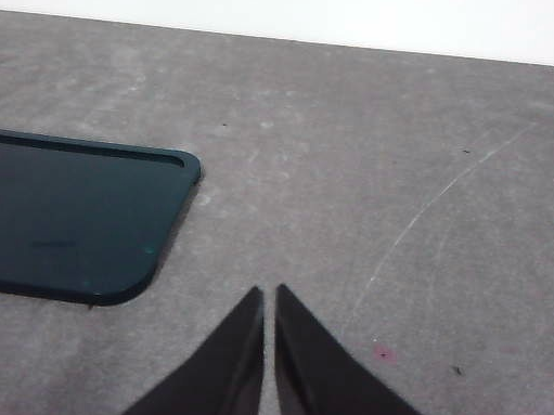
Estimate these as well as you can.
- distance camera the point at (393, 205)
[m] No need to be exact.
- Approximately 0.37 m
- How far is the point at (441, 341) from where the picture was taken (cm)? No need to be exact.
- Approximately 27 cm
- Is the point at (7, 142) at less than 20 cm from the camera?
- Nope
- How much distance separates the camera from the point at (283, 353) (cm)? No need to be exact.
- Approximately 10 cm
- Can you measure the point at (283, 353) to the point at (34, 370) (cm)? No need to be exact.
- Approximately 18 cm
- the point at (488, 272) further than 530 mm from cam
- Nope
